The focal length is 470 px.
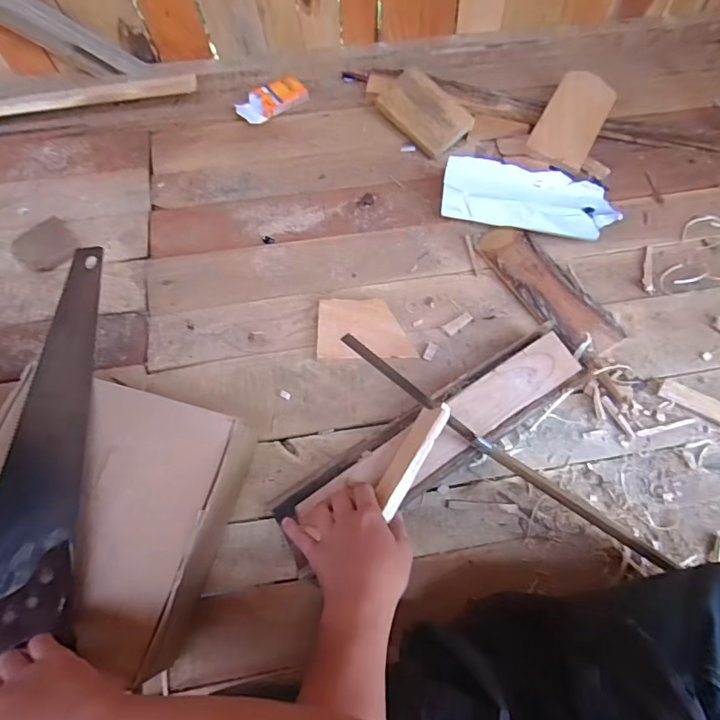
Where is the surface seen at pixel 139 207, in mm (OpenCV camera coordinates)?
(-351, -244, 758)

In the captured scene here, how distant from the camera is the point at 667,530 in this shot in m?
0.568

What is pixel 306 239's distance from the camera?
2.418 feet

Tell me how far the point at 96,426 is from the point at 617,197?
2.728 feet

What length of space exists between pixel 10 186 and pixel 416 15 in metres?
0.754

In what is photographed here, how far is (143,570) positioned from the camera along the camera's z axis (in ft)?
1.497

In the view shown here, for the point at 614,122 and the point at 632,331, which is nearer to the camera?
the point at 632,331

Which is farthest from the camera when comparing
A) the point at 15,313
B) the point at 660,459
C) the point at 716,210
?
the point at 716,210

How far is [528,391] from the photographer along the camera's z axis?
0.575m

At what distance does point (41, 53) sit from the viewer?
802mm

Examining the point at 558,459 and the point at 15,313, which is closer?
the point at 558,459

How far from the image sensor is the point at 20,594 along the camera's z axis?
0.432 m

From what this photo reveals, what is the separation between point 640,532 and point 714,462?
0.147 m

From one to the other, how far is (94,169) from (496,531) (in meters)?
0.825

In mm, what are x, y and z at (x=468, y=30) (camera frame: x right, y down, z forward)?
(202, -615, 887)

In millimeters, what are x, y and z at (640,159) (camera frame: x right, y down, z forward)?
(475, -338, 803)

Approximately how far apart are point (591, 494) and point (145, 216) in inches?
29.87

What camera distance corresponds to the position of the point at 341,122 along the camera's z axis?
0.833 metres

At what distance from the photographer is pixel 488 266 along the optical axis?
716 mm

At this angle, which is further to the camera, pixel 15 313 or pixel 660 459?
pixel 15 313

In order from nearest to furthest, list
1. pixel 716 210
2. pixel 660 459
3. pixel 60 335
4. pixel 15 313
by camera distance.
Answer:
pixel 60 335 → pixel 660 459 → pixel 15 313 → pixel 716 210

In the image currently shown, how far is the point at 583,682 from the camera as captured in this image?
36.5 centimetres

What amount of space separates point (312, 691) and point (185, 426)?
0.938ft
